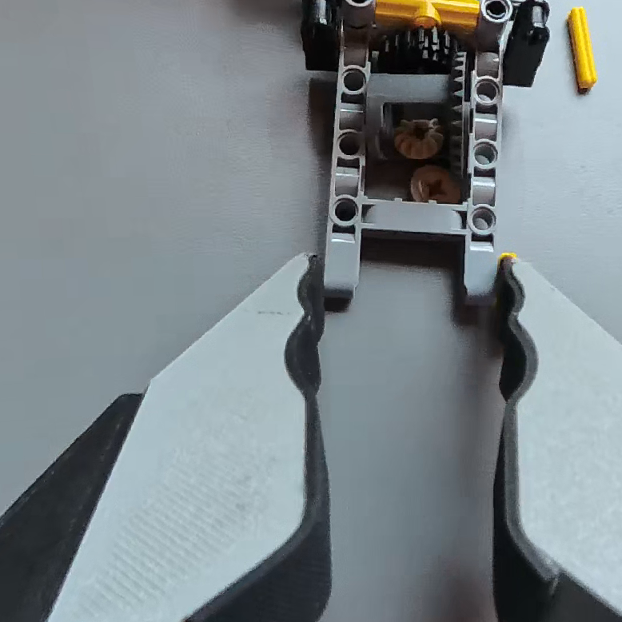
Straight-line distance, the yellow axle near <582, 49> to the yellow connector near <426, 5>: 5.1 centimeters.
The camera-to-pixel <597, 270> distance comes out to 15.6 centimeters.
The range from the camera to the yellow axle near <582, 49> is 16.7 centimeters.
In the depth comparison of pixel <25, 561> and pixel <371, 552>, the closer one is pixel <25, 561>.
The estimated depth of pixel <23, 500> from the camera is 8.3 centimeters.
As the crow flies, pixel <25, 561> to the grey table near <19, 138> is 11.9 centimeters.
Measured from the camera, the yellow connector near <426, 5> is 14.8 centimeters away.
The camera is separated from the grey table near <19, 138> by 16.6 centimeters.
